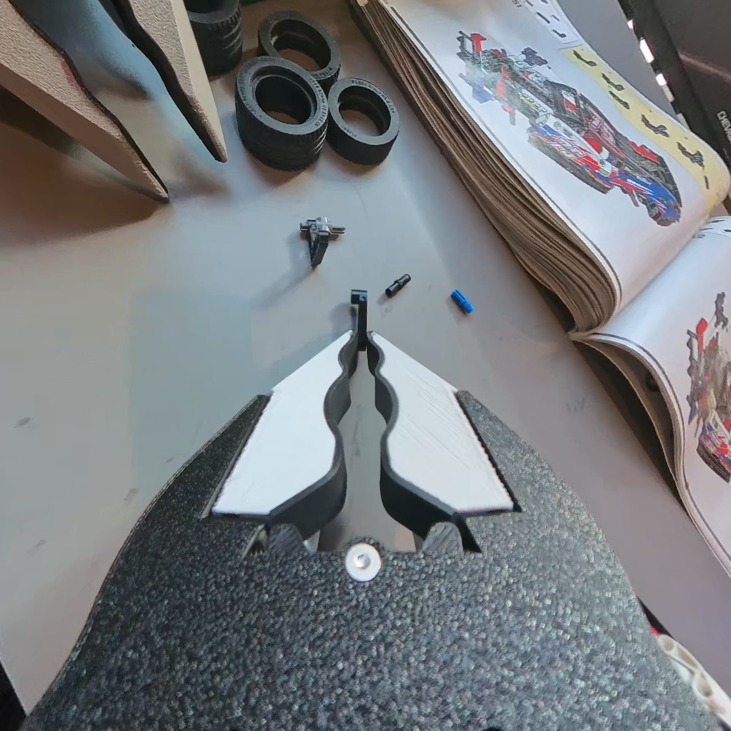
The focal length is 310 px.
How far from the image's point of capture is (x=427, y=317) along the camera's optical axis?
0.174 metres

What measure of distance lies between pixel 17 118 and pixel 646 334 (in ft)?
1.081

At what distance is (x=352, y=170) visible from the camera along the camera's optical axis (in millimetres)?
176

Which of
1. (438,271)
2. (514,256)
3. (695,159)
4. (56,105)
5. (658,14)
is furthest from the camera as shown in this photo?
(658,14)

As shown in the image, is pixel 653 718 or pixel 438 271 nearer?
pixel 653 718

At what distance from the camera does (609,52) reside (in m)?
0.285

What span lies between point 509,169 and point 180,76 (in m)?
0.165

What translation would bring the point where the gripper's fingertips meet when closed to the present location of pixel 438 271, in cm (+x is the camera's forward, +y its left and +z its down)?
(3.0, -4.4, -4.2)

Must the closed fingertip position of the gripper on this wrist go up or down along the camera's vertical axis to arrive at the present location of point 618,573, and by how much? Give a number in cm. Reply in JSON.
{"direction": "down", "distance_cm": 5.1}

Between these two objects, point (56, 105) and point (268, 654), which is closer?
point (268, 654)

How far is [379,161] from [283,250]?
8.2 centimetres

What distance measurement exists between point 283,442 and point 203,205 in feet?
0.424

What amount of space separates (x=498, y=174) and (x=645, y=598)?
0.272 m

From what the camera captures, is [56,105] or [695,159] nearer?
[56,105]

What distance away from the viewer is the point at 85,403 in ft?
0.386

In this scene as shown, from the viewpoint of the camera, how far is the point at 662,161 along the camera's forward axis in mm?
215

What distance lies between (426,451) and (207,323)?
11.2cm

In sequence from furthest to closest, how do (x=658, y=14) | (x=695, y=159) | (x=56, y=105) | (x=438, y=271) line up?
(x=658, y=14) > (x=695, y=159) > (x=438, y=271) > (x=56, y=105)

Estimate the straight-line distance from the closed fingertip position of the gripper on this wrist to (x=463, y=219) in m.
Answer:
0.109

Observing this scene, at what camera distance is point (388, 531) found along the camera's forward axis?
0.146m

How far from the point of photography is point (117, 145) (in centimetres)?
11.4

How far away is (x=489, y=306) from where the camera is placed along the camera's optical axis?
0.190 m

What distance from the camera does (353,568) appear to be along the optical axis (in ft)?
0.170

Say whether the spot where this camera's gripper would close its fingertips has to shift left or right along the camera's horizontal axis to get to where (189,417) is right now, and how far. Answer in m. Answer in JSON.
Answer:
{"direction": "left", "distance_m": 0.073}

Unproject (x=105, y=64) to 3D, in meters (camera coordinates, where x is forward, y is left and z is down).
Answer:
(0.142, 0.120, -0.139)

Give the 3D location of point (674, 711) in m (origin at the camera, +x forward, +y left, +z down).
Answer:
(0.040, -0.040, 0.045)

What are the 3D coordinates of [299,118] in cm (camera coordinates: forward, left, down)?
(16.5, 3.6, -13.3)
